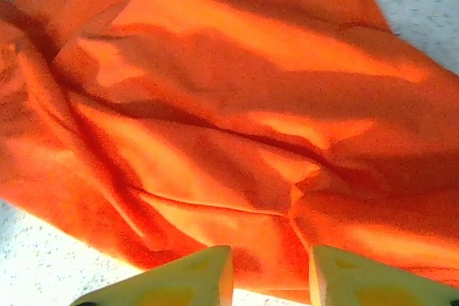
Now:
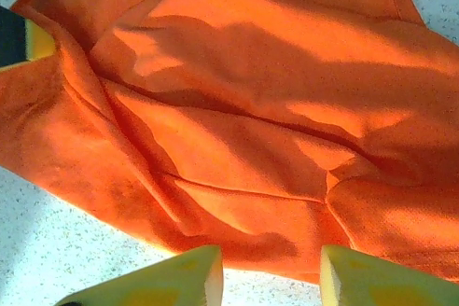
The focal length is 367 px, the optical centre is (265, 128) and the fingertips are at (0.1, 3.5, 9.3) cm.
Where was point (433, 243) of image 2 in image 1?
[394, 260]
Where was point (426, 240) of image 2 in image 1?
[388, 256]
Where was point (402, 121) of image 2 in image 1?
[367, 131]
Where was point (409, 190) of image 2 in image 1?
[372, 203]
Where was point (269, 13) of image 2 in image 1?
[232, 20]
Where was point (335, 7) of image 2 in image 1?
[299, 14]
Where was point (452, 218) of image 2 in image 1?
[416, 233]
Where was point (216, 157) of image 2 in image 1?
[180, 169]
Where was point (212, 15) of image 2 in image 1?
[175, 23]
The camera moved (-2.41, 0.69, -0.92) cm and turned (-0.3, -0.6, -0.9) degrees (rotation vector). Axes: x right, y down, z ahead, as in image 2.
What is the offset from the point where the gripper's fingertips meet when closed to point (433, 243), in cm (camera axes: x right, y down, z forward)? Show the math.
In image 1: (394, 260)
Lens distortion: small
Without the rotation = (394, 260) rotated by (0.3, 0.6, 0.9) degrees = (396, 260)
Disparity in x = 396 - 433 = -37 px
Pixels from centre = 396 - 265 = 131 px
Depth = (focal length · move right - pixels from centre · move ahead) / disparity = (367 · (-2.41) - 131 · (-0.92)) / (-37) = (-884.47 - (-120.52)) / (-37) = -763.95 / (-37) = 20.6 cm
Right of the camera = (x - centre x) · depth / focal length = (433 - 265) · 20.6 / 367 = 9.4 cm
Down from the camera = (y - centre y) · depth / focal length = (243 - 128) · 20.6 / 367 = 6.5 cm
From the fingertips = (right, down, depth) - fingertips = (9.4, 6.5, 20.6) - (0.1, 3.5, 9.3) = (9.3, 3.0, 11.3) cm
Would the fingertips close on that exact spot? no
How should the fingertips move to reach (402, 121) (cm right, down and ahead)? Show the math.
In image 1: (367, 131)
Lens distortion: small
Without the rotation = (367, 131) rotated by (0.3, 0.6, 0.9) degrees = (371, 131)
Disparity in x = 371 - 402 = -31 px
Pixels from centre = 371 - 265 = 106 px
Depth = (focal length · move right - pixels from centre · move ahead) / disparity = (367 · (-2.41) - 106 · (-0.92)) / (-31) = (-884.47 - (-97.52)) / (-31) = -786.95 / (-31) = 25.4 cm
Right of the camera = (x - centre x) · depth / focal length = (402 - 265) · 25.4 / 367 = 9.5 cm
Down from the camera = (y - centre y) · depth / focal length = (121 - 128) · 25.4 / 367 = -0.5 cm
From the fingertips = (right, down, depth) - fingertips = (9.5, -0.5, 25.4) - (0.1, 3.5, 9.3) = (9.4, -4.0, 16.1) cm
Would the fingertips close on that exact spot? no
